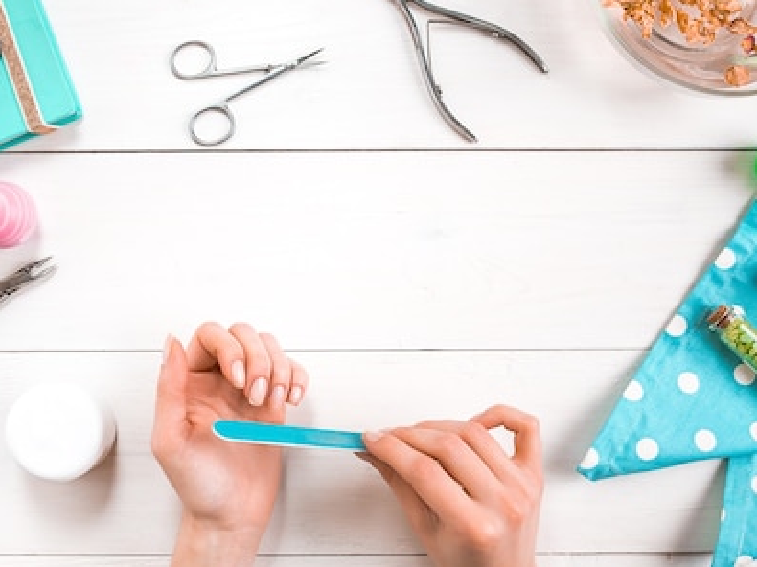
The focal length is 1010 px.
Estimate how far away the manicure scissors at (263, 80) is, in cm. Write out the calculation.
Edges: (168, 61), (324, 61)
Physical span parallel to the image plane ≈ 14.2 cm
Span in the image = 324 − 168 = 156 px
Depth = focal length × physical span ÷ span in the image = 1010 × 14.2 ÷ 156 = 91.9 cm
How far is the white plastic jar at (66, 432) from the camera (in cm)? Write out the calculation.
Edges: (4, 431), (116, 431)
Physical span parallel to the image plane ≈ 9.7 cm
Span in the image = 116 − 4 = 112 px
Depth = focal length × physical span ÷ span in the image = 1010 × 9.7 ÷ 112 = 87.5 cm
